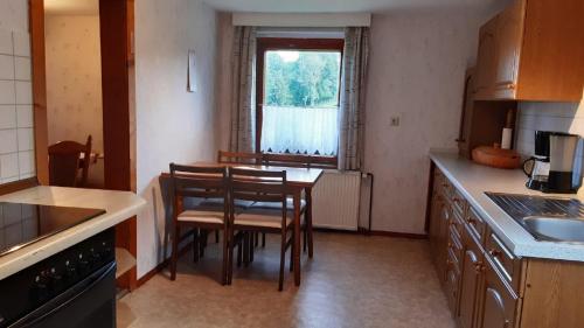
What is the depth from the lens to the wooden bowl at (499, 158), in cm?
332.4
